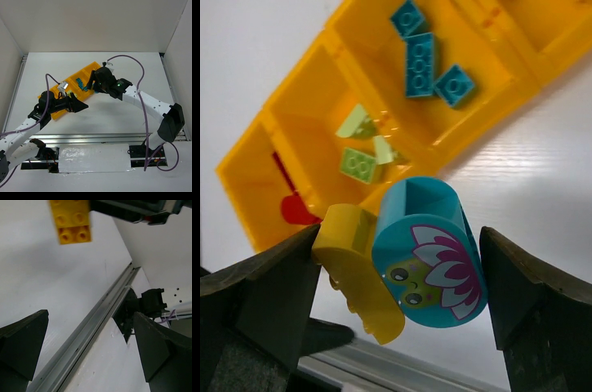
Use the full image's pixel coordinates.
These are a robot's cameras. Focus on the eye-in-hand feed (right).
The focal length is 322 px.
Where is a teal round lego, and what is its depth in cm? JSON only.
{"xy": [427, 253], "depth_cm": 11.7}
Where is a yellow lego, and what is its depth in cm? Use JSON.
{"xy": [353, 269], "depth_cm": 12.8}
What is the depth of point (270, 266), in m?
0.096
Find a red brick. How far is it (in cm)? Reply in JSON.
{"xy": [296, 208], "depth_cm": 41.1}
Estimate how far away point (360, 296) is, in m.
0.135
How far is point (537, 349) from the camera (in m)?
0.079
